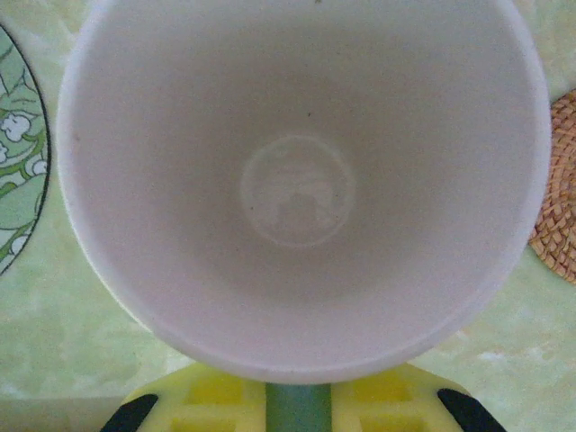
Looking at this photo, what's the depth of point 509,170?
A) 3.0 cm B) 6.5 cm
B
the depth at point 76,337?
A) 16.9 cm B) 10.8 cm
A
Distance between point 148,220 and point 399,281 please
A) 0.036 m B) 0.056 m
B
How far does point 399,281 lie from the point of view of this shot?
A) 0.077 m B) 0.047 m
A
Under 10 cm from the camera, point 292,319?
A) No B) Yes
B
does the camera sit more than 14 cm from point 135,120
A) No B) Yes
A
